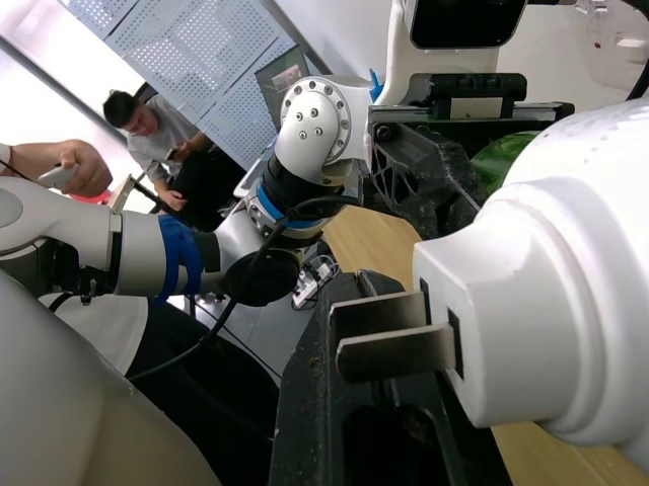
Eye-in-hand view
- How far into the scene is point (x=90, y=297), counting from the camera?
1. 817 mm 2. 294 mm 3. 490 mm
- 2
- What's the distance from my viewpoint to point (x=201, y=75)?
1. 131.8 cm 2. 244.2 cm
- 1
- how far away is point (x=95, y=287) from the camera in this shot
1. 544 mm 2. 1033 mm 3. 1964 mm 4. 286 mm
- 4
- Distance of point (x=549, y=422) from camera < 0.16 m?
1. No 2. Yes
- 2
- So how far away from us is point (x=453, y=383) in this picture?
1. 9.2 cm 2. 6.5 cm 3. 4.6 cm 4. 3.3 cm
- 2
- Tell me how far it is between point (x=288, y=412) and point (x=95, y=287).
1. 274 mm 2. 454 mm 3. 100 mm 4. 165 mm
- 1
